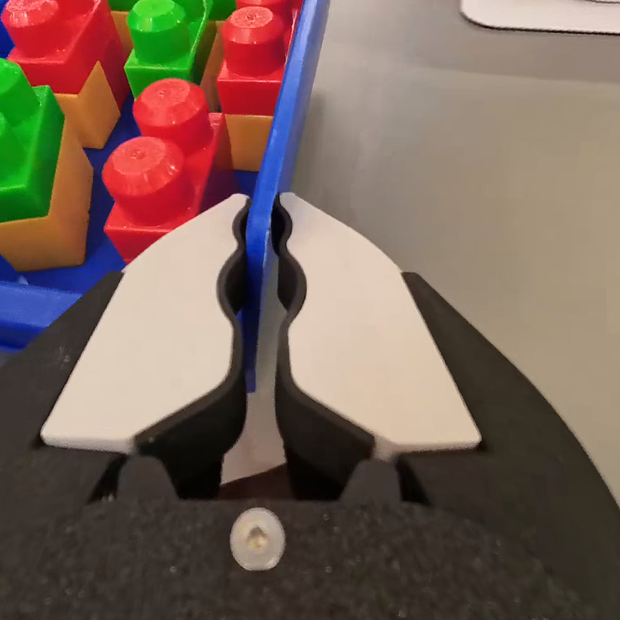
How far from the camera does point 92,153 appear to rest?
0.226 meters

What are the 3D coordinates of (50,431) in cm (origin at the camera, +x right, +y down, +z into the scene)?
(-3.8, 1.7, 6.4)

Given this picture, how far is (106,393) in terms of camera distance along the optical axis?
69mm

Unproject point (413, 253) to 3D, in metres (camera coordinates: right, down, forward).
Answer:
(0.052, -0.033, 0.239)

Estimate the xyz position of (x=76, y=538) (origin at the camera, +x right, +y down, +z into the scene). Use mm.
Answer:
(-26, 24, 52)

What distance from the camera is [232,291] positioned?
0.098m

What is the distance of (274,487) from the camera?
0.187 m

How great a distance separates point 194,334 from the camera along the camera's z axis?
0.261 ft

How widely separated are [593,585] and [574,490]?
0.011 meters

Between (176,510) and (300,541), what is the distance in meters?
0.015

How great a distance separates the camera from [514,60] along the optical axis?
322 millimetres

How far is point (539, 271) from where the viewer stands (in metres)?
0.235

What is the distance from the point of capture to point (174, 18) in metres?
0.170

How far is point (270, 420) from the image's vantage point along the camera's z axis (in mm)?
198
